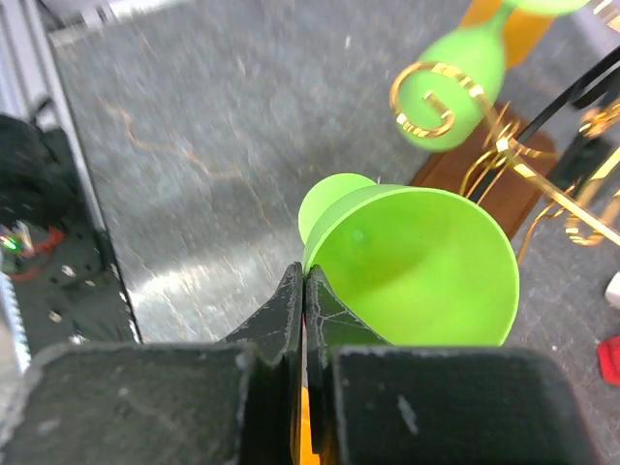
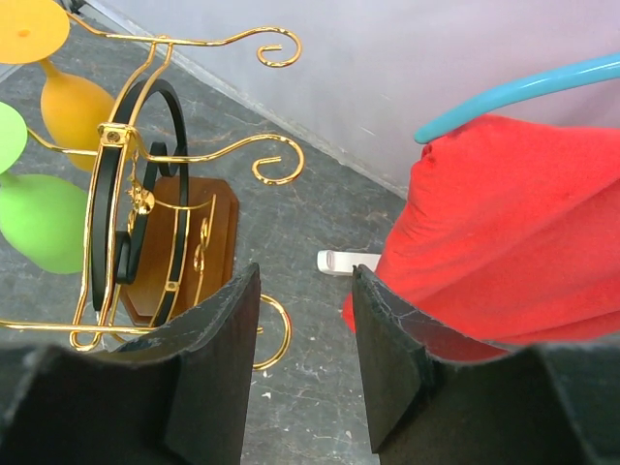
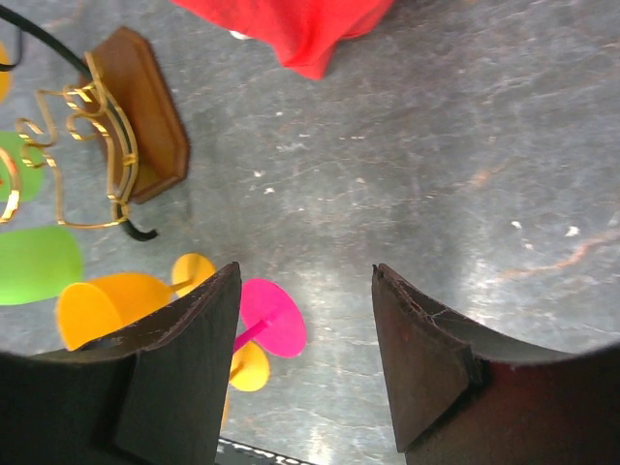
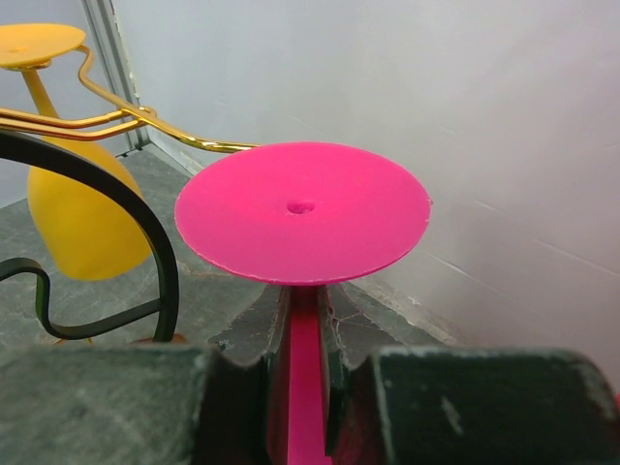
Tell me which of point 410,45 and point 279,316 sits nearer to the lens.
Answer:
Point 279,316
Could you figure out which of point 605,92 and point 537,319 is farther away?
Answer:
Point 537,319
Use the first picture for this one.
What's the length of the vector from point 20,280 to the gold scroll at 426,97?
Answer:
47.4 centimetres
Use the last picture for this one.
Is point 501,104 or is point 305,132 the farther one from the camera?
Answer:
Point 305,132
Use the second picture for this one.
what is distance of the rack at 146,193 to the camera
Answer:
32.3 centimetres
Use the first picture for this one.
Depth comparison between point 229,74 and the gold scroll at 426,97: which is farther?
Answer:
Point 229,74
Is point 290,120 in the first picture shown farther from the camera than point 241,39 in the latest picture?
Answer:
Yes
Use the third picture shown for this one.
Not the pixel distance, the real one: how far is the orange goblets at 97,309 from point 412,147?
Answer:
37.4 centimetres
